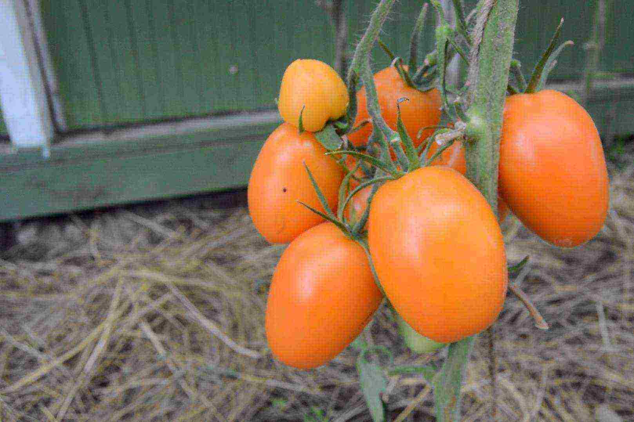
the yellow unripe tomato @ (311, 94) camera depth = 13.3 inches
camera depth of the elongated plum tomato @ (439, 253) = 12.0 inches
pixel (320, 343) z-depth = 14.0 inches
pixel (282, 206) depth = 14.4 inches
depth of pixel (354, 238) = 13.8 inches
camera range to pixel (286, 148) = 14.2 inches
